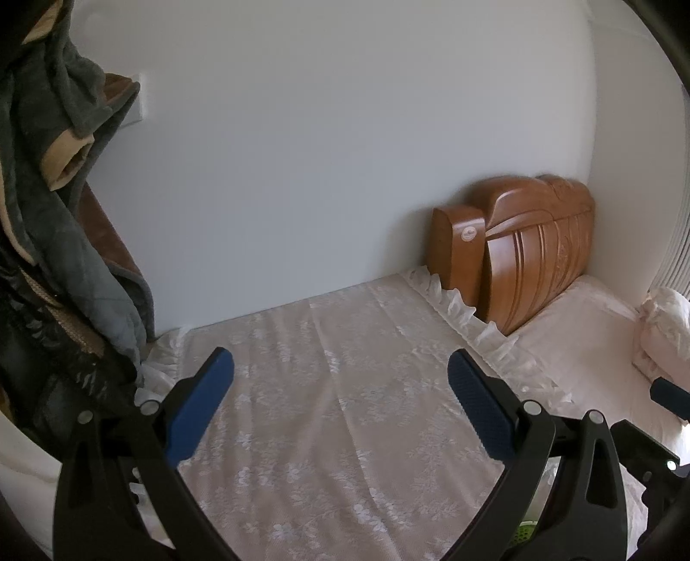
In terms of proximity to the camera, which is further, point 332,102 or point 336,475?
point 332,102

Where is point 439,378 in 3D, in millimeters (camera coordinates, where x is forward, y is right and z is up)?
(423, 175, -171)

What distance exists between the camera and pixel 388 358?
474 mm

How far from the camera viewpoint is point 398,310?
582 millimetres

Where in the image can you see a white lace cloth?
(328, 414)

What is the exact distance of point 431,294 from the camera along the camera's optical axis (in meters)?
0.614

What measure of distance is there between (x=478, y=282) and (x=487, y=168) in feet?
1.133

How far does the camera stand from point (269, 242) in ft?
1.724

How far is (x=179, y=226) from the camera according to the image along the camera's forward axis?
432 millimetres

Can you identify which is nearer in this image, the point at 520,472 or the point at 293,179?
the point at 520,472

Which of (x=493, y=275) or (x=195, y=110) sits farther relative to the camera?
(x=493, y=275)

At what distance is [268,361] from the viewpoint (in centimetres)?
47.1

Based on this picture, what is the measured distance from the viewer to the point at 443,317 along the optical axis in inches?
21.74

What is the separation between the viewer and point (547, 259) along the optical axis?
791mm

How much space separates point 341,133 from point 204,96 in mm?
278

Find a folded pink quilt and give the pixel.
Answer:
(664, 328)

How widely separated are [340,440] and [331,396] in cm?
8.3

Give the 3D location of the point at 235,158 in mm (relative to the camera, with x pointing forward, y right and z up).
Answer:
(418, -189, 223)

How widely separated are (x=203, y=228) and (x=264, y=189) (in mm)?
139
